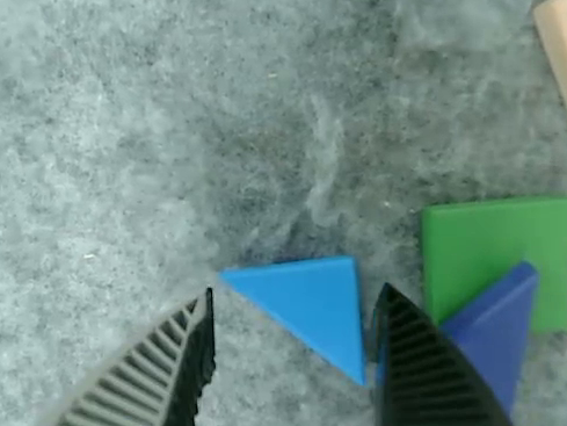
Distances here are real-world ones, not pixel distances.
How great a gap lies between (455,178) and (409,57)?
1.24 inches

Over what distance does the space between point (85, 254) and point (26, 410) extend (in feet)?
0.150

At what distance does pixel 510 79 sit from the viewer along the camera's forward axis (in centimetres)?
13.2

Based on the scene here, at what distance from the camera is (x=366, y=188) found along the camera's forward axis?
133 millimetres

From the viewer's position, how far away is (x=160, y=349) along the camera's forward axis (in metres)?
0.101

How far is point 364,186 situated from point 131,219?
0.059 meters

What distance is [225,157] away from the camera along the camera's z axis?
0.130 meters

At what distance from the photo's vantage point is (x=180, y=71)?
0.126 metres

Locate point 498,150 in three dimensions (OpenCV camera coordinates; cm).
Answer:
(5.3, -1.5, 13.4)

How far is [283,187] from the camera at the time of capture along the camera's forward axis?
0.132 meters

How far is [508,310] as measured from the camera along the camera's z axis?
0.404 ft

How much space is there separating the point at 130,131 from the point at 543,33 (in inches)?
3.94

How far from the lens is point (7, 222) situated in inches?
5.05

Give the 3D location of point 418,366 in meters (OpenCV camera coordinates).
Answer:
(0.025, 0.029, 0.099)

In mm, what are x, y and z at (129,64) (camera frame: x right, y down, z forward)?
(-37, -35, 125)

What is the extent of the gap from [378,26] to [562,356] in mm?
99

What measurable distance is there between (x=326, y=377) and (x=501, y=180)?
0.224 ft

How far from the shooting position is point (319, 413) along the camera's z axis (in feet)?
0.472
